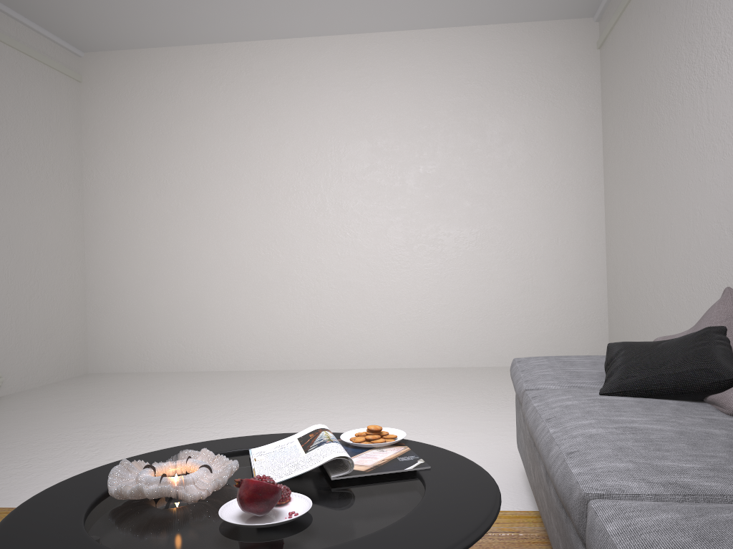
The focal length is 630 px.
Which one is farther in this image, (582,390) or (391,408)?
(391,408)

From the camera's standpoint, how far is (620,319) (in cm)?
539

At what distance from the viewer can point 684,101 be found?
12.4 feet

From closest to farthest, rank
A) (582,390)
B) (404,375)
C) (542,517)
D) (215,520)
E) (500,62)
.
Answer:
(215,520) < (542,517) < (582,390) < (404,375) < (500,62)

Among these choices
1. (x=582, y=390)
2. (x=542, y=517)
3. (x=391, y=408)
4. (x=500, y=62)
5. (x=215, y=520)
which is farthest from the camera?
(x=500, y=62)

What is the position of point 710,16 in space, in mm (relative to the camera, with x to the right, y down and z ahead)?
(1691, -1374, 3368)

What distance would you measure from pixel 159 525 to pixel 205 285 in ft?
17.4

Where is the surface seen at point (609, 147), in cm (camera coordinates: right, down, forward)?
(192, -113, 560)

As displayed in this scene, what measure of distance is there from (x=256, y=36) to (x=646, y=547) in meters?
6.00

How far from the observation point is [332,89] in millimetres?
6101

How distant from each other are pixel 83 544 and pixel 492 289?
5.14 metres

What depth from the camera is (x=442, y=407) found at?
419 cm

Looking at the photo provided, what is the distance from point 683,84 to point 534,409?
105 inches

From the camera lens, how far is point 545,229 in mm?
5900

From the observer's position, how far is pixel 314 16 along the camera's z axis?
18.5 feet

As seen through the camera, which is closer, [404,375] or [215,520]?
[215,520]

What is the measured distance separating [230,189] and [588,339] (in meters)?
3.70

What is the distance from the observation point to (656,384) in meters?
1.96

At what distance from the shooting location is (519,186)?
5926 mm

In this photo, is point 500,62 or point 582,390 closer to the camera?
point 582,390

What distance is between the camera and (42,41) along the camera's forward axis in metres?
5.79

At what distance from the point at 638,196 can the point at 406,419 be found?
2472 mm

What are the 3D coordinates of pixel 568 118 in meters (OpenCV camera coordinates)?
(1.63, -1.46, 5.88)
